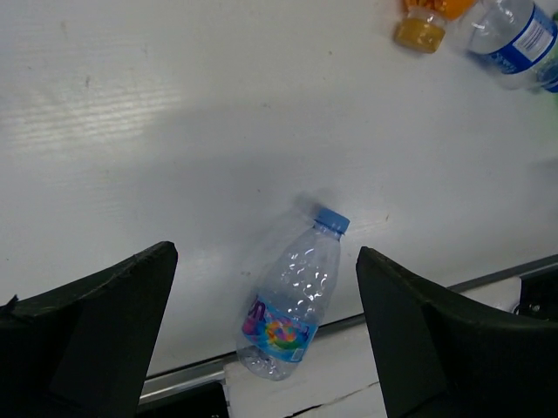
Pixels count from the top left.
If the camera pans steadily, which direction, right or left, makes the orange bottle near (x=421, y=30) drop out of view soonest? Left
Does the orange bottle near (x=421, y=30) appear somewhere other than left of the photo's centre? Yes
